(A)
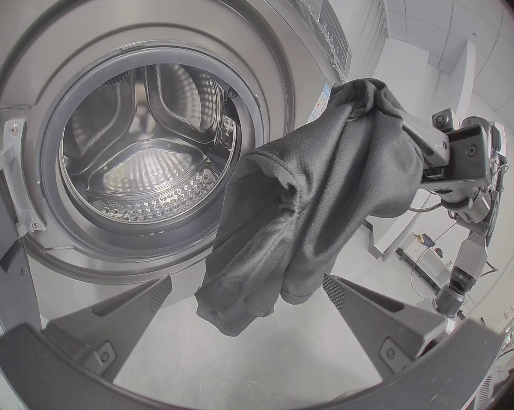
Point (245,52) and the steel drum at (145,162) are 16.4 inches apart.
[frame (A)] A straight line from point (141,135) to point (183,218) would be 10.6 inches long.
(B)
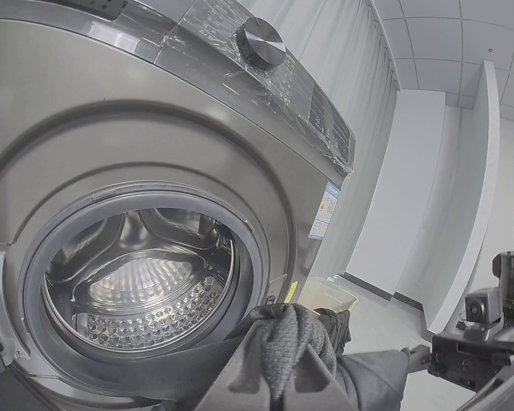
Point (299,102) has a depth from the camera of 9.4 inches.
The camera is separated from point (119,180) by 5.9 inches.
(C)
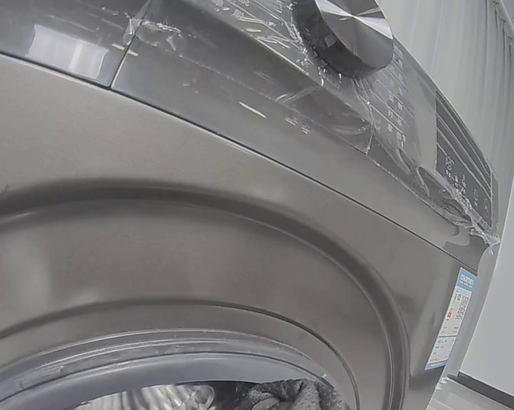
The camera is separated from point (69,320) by 4.3 inches.
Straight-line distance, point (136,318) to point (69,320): 1.2 inches.
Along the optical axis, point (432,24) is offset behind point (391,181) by 37.8 inches.
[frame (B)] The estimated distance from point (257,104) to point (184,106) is 3.3 inches.
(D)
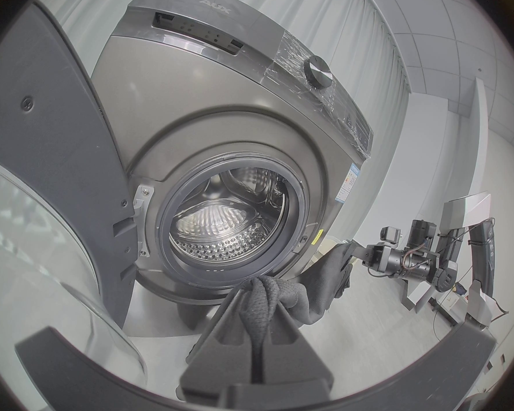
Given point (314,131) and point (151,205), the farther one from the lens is point (314,131).
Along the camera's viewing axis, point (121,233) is 5.3 inches out.
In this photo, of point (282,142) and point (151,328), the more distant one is point (151,328).
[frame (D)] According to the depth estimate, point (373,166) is 61.8 inches from the camera.
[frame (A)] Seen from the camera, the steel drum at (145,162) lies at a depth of 15.9 inches.
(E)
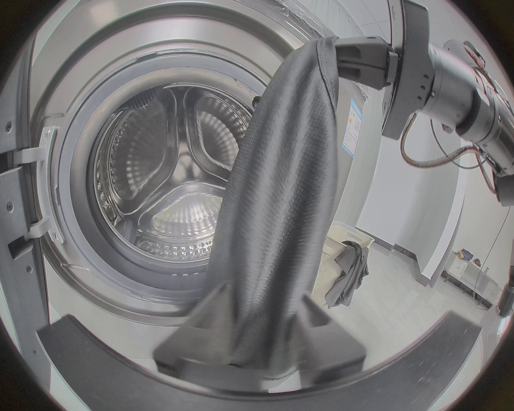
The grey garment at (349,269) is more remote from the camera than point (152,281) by 10.5 inches.
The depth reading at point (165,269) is 8.2 inches.
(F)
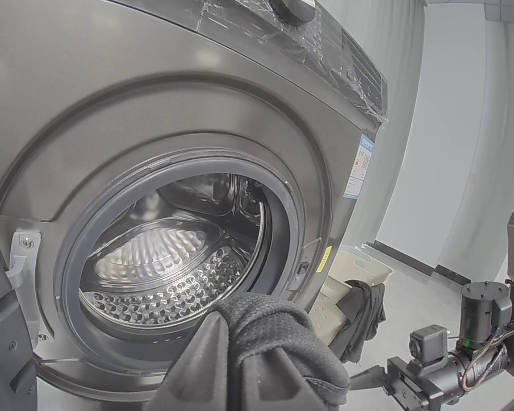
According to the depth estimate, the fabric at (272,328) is 3.1 inches from the camera.
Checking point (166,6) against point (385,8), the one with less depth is point (166,6).
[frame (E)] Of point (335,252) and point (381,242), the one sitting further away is point (381,242).
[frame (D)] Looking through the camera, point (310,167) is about 12.2 inches away.
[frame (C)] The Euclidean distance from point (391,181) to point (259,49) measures 4.5 inches.
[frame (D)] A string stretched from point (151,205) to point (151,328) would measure 16.0 inches.
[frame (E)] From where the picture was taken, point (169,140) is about 13.0 inches away.
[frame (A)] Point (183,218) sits 13.3 inches from the camera.
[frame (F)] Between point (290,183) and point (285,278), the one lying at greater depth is point (285,278).
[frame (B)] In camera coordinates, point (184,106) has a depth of 6.3 inches.
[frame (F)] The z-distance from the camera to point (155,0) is 4.9 inches.
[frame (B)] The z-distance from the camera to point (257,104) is 8.1 inches.
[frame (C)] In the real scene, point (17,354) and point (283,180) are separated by 5.6 inches, point to point.
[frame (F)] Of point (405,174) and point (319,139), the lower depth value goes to point (319,139).
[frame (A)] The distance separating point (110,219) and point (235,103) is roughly 11.7 inches.
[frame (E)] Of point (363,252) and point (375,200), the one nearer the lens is point (363,252).
